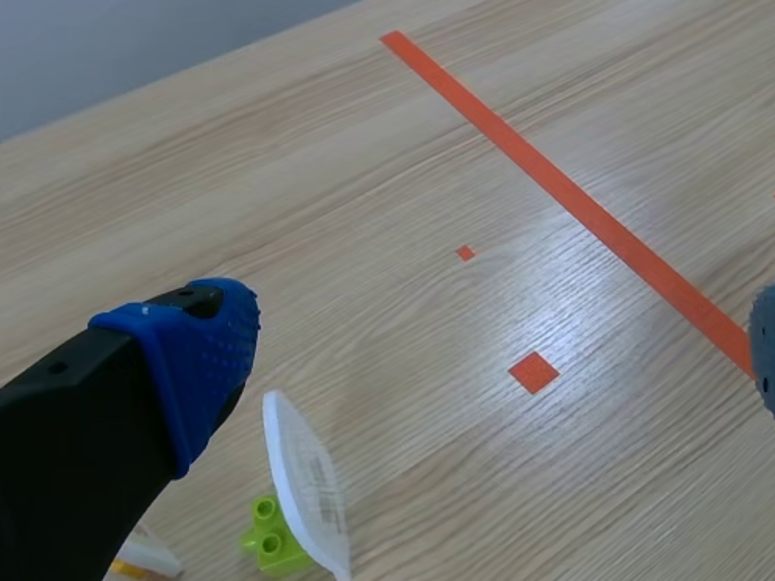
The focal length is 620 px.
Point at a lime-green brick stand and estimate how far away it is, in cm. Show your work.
Position in the image: (280, 553)
Opposite edges: (251, 509), (288, 572)
Apparent size = sqrt((288 - 251)^2 + (572 - 509)^2) = 73 px
True size: about 3.1 cm
Distance = focal length * true size / apparent size = 620 * 3.1 / 73 = 26.3 cm
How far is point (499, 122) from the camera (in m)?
0.435
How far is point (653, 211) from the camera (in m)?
0.383
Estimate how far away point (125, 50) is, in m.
1.074
